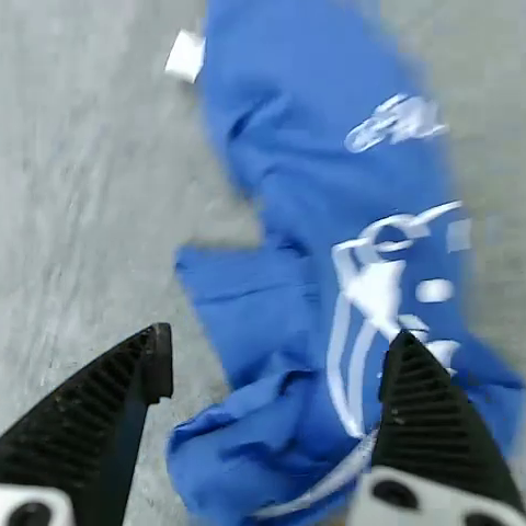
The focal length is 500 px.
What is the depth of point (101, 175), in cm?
26.1
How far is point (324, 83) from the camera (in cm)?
25.0
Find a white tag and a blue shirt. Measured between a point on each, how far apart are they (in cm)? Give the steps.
White tag: pixel (183, 52), depth ~ 26.1 cm
Blue shirt: pixel (324, 218), depth ~ 24.0 cm
Difference across the image ~ 11.2 cm
Depth difference = 26.1 - 24.0 = 2.1 cm
Total distance = sqrt(difference across the image**2 + depth difference**2) = sqrt(11.2**2 + 2.1**2) = 11.4 cm
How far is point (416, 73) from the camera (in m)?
0.261
